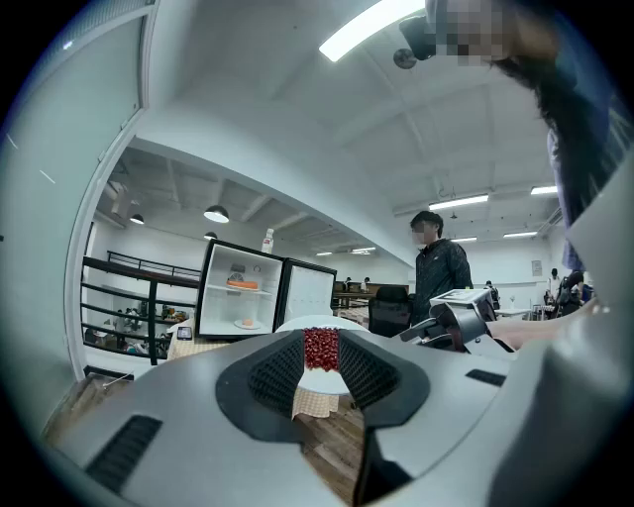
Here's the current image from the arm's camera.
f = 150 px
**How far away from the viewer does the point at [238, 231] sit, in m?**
Somewhere near 5.237 m.

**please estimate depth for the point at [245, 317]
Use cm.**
It's about 87.1 cm away.

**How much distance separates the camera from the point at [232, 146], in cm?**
Close to 135.7 cm.

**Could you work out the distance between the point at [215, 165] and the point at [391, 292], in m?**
Close to 2.400 m.

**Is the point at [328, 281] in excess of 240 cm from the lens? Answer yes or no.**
no

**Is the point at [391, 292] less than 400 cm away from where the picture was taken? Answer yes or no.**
yes

